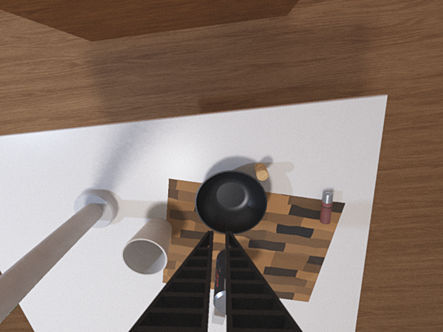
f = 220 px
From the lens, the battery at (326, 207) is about 45 cm away.
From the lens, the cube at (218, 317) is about 56 cm away.
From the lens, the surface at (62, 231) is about 38 cm away.
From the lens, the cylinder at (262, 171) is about 41 cm away.
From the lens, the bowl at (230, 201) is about 47 cm away.
